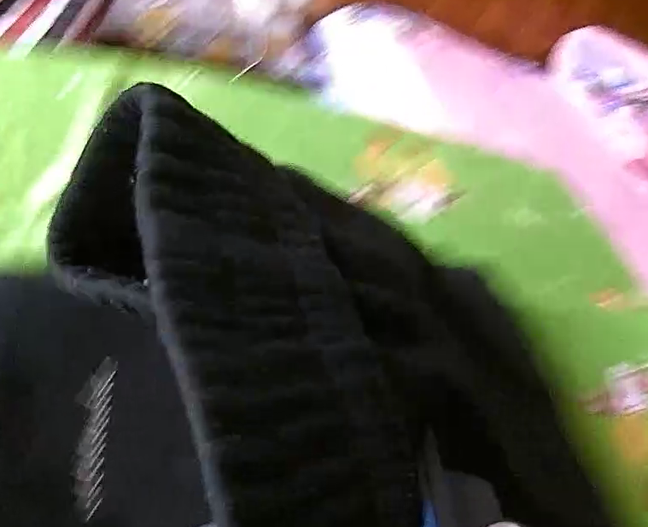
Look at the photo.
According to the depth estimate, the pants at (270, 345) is 10 cm from the camera.
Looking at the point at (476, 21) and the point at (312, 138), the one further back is the point at (476, 21).
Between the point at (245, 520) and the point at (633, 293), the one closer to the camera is the point at (245, 520).
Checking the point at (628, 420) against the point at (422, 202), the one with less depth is the point at (628, 420).
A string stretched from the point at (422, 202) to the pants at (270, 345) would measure 40 cm.
